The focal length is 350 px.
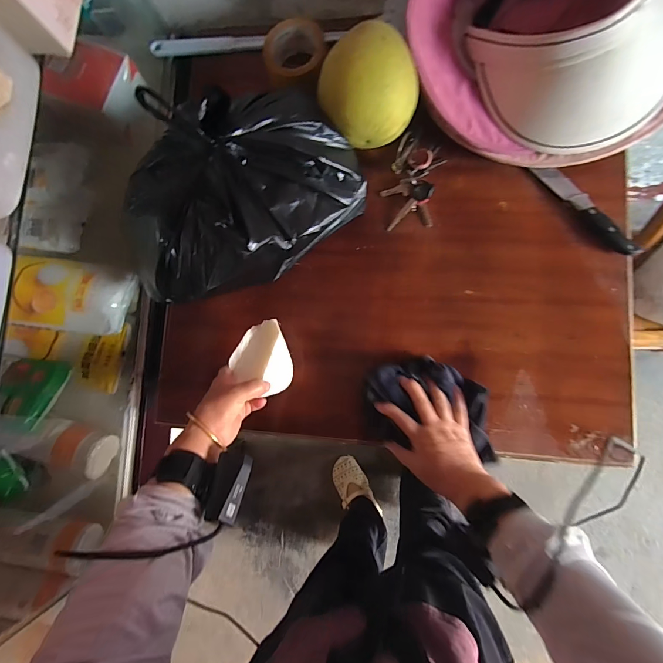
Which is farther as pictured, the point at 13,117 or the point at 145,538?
the point at 13,117

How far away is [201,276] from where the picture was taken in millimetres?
452

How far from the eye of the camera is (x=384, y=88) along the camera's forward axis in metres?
0.43

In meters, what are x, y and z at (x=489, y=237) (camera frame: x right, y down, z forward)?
(0.235, -0.141, 0.517)

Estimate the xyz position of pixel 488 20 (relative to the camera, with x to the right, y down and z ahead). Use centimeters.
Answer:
(22.8, -45.2, 50.0)

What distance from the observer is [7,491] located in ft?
1.83

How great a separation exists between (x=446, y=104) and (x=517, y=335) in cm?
33.9

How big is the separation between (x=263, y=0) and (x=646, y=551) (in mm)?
1660

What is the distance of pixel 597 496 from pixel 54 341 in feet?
4.54

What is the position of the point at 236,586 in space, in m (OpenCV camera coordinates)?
(-0.315, 0.841, 1.151)

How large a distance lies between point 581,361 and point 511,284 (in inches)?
5.54

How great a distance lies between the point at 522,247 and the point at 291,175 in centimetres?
34.6

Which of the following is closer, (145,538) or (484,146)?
(145,538)

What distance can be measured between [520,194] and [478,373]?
0.27 m

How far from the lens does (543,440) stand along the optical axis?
482 mm

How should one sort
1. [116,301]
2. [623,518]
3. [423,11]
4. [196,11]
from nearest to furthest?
[423,11], [116,301], [196,11], [623,518]

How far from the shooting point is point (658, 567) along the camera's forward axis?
1010mm

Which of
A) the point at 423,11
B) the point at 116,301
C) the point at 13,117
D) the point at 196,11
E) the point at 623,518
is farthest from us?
the point at 623,518

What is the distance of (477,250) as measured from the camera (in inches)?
20.36

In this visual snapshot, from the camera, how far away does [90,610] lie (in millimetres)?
275

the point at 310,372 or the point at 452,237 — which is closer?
the point at 452,237

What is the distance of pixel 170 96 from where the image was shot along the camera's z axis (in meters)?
0.66

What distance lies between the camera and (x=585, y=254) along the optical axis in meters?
0.49
